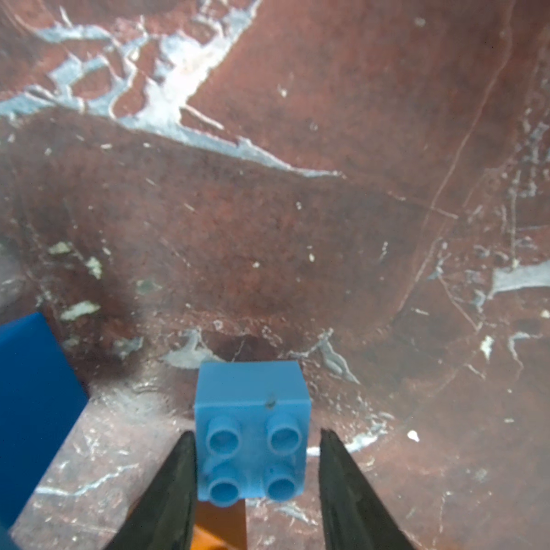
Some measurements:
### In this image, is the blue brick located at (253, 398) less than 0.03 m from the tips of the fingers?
Yes.

